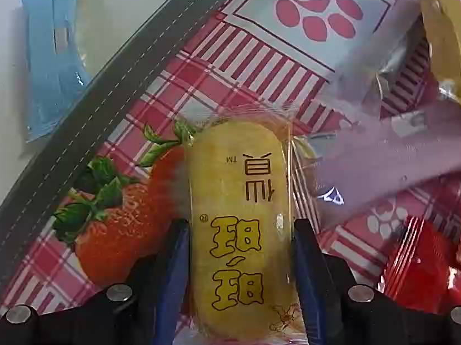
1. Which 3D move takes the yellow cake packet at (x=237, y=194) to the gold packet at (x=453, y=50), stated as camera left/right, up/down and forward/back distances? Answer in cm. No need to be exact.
9cm right, then 6cm up, then 1cm forward
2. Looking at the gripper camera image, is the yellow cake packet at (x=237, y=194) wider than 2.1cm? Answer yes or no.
Yes
